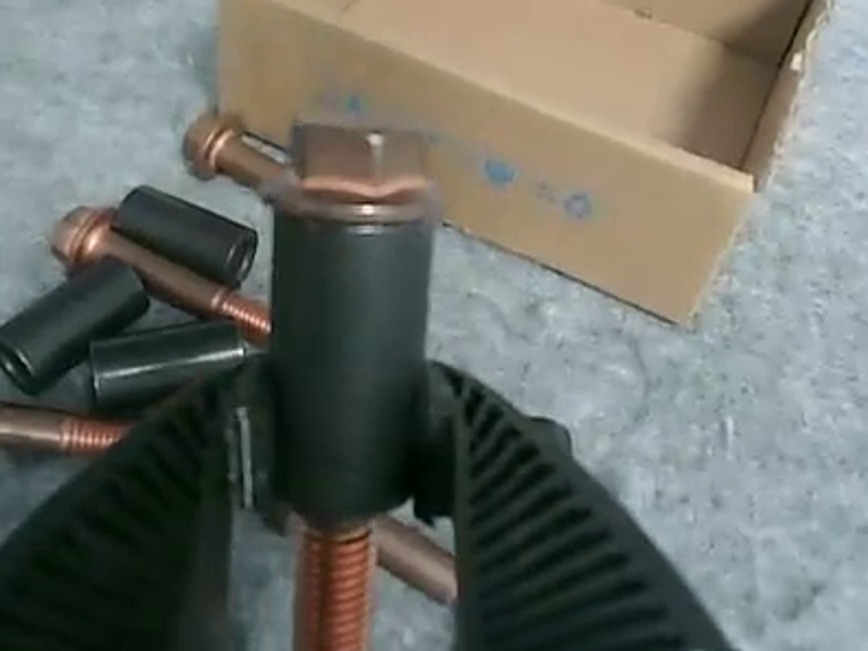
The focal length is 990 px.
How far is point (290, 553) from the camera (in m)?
0.207
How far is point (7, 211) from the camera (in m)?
0.266
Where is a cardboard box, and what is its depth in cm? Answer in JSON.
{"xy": [588, 29], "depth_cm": 36.3}
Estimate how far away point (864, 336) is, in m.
0.272
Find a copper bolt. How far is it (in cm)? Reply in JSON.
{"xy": [213, 143], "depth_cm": 28.1}
